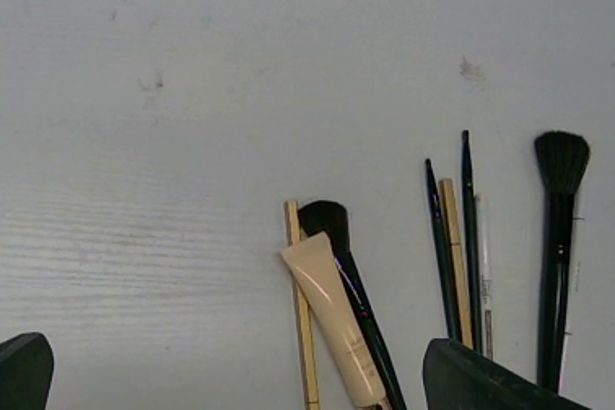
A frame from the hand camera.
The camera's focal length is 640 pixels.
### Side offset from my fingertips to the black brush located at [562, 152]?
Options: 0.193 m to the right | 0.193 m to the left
0.193 m to the right

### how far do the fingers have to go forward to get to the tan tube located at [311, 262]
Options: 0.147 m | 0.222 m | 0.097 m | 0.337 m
0.147 m

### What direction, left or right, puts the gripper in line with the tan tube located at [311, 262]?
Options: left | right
right

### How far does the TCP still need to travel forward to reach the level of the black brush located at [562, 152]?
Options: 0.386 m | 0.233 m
0.233 m

